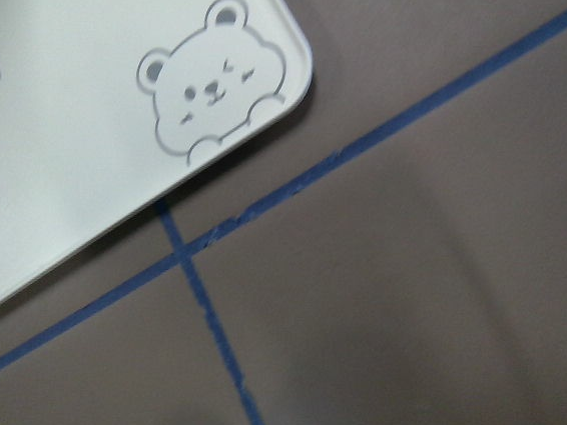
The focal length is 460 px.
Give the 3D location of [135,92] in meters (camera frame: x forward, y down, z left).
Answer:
(0.367, -0.096, 0.117)

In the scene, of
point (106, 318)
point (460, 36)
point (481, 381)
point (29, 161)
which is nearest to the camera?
point (481, 381)

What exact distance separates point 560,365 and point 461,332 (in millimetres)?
56

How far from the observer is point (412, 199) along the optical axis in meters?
0.301

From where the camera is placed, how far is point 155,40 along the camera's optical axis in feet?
1.200

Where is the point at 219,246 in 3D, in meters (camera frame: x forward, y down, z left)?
(0.336, 0.025, 0.046)

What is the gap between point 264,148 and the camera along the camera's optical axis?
333mm

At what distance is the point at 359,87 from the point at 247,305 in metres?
0.170

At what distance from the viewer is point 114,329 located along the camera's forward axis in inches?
14.02

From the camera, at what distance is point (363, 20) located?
32.0 cm

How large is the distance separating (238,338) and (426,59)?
22.8 cm

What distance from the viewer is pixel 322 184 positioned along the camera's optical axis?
319 millimetres

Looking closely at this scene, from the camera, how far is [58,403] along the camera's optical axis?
0.365 metres

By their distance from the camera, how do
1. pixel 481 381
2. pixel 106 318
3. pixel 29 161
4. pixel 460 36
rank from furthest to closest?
pixel 29 161
pixel 106 318
pixel 460 36
pixel 481 381

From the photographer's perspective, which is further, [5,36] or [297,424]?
[5,36]

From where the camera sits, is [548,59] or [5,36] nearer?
[548,59]

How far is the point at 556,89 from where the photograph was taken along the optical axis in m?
0.282

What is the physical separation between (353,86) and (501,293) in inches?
6.43

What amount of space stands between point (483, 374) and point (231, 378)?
165 mm

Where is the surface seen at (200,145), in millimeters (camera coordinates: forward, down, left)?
(346, -50, 62)

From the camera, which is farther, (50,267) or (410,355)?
(50,267)

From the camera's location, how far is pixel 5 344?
38.5cm

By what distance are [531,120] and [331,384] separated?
0.209 meters
